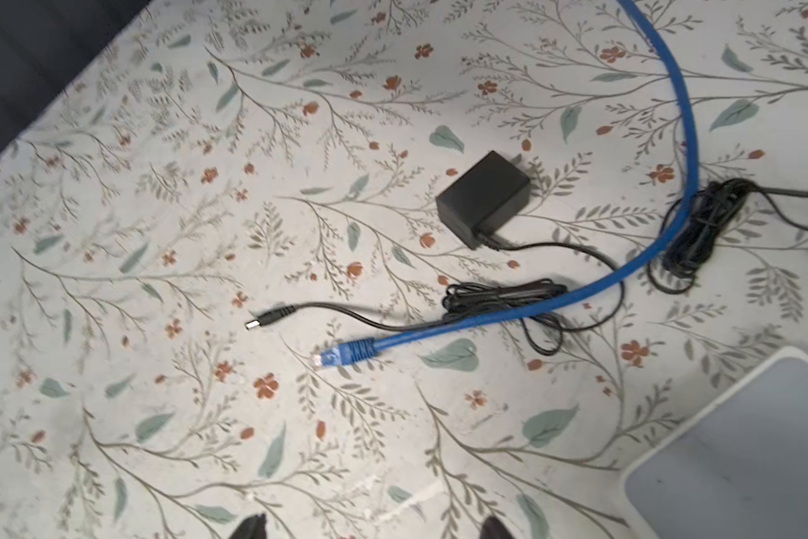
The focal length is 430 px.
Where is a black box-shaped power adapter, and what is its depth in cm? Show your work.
Pixel: (483, 199)
Opposite edges: (463, 174), (504, 222)
Size in the image = √((504 − 463)² + (222 − 174)²) = 63 px
True size ≈ 3.9 cm
Distance from the camera = focal length × true size / size in the image = 430 × 3.9 / 63 = 26.6 cm
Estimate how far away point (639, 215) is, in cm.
26.0
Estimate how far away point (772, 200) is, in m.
0.242
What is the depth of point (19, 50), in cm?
49.0
